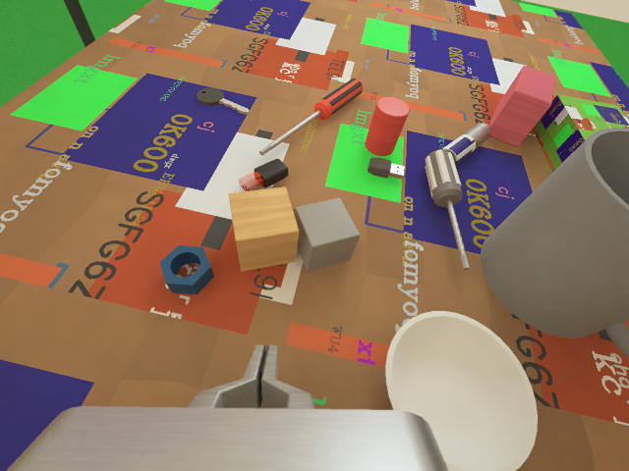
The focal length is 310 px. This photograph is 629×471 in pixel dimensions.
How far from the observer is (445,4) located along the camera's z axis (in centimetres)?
52.6

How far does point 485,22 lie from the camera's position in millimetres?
499

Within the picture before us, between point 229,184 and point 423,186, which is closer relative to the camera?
point 229,184

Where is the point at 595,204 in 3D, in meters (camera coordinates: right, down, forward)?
(0.130, -0.014, 0.143)

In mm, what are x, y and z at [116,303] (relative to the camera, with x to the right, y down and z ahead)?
(-114, 39, 177)

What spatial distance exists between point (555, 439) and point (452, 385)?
0.06 metres

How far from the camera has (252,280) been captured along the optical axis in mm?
195

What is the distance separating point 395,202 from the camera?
0.813 ft

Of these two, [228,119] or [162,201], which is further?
[228,119]

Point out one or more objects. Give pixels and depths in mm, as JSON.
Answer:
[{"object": "mug", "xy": [570, 246], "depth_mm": 157}, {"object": "nut", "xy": [182, 260], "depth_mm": 191}, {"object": "bowl", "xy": [464, 391], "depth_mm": 168}, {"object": "plug", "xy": [264, 176], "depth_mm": 232}, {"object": "screwdriver", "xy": [446, 190], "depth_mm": 234}, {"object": "block", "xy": [325, 234], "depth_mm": 183}]

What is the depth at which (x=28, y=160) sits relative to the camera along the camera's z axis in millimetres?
230

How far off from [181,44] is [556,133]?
406 mm

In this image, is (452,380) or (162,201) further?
(162,201)

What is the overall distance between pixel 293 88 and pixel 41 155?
227mm

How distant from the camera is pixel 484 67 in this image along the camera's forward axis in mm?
405

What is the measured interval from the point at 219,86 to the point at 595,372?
375mm

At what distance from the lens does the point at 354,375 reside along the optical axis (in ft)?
0.56

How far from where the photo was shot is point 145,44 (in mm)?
342
